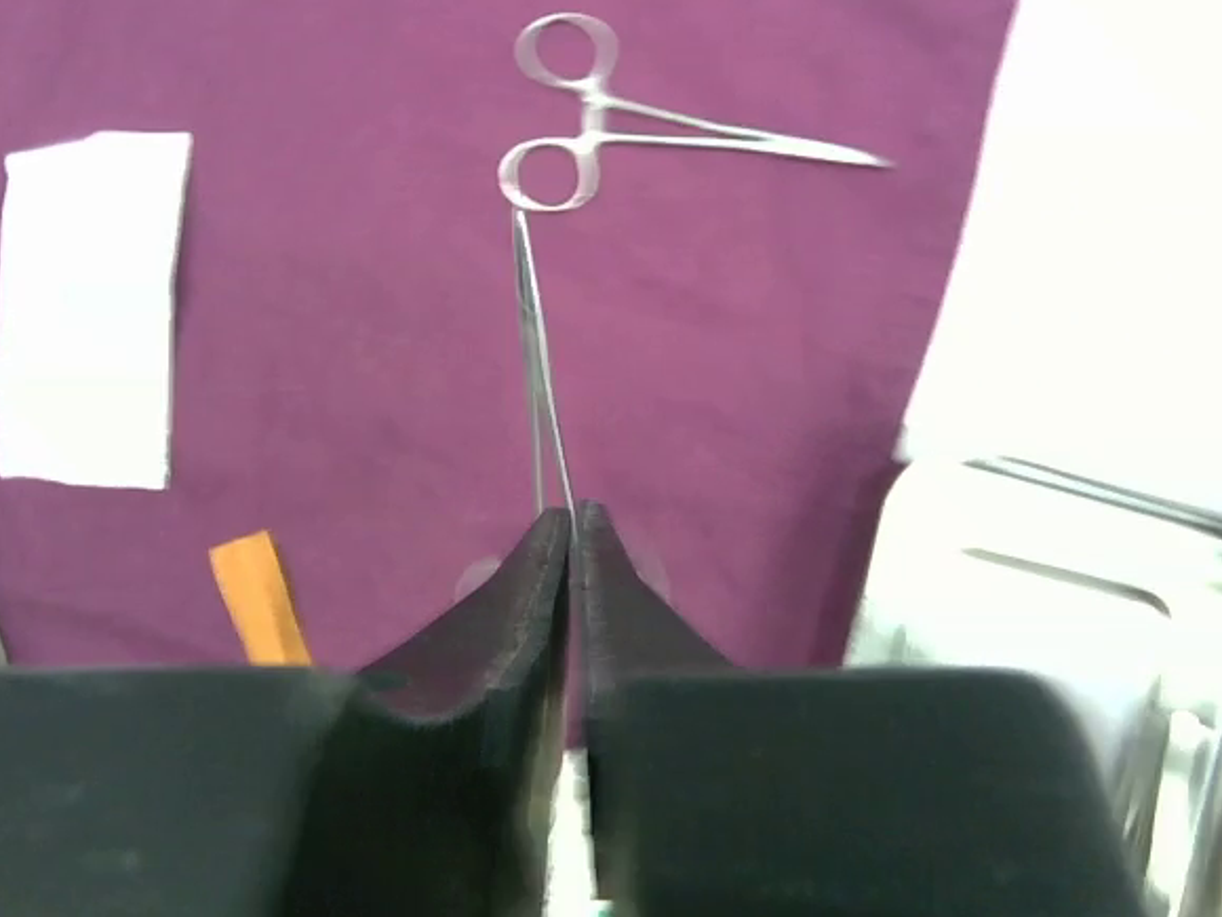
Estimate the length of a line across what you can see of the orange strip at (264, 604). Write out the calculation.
Real size ≈ 2.0 cm
Opposite edges: (232, 616), (290, 596)
Size in the image = √((290 − 232)² + (616 − 596)²) = 61 px
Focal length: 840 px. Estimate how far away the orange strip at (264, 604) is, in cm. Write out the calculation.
Distance from the camera = focal length × real size ÷ size in the image = 840 × 2.0 ÷ 61 = 27.5 cm
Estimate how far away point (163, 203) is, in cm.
26.0
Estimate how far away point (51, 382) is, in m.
0.259
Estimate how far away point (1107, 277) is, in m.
0.275
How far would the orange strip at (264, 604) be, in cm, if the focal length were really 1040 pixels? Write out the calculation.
Distance from the camera = focal length × real size ÷ size in the image = 1040 × 2.0 ÷ 61 = 34.1 cm
